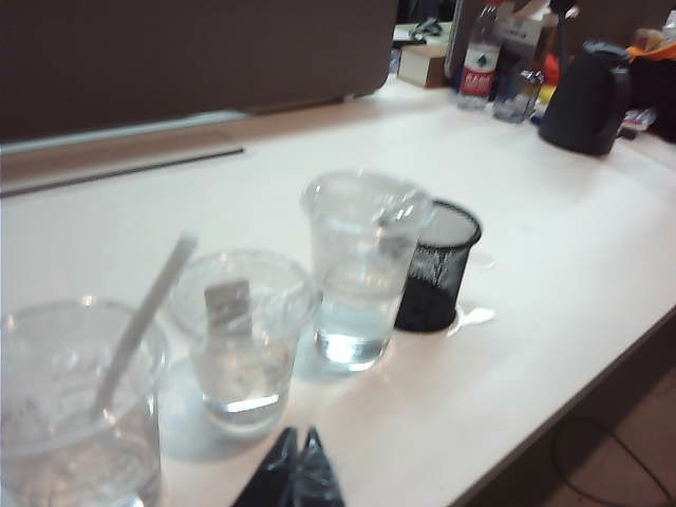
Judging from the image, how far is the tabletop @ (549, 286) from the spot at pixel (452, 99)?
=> Best guess: 0.703 m.
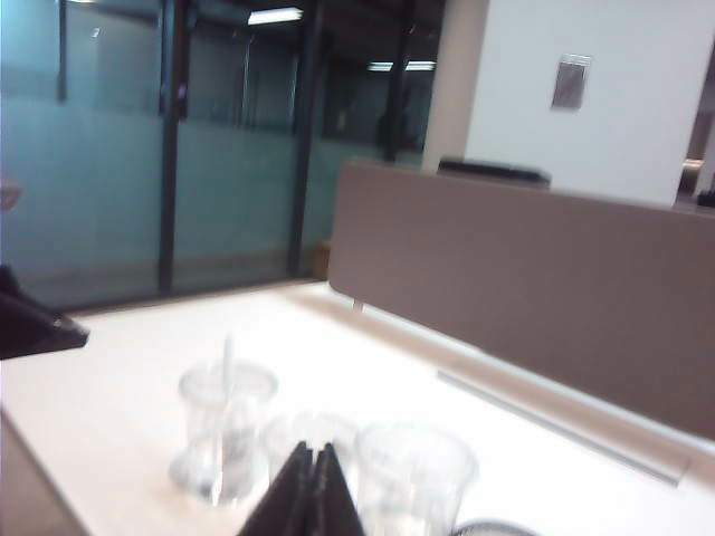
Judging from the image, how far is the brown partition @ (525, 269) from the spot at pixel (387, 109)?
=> Best guess: 3.142 m.
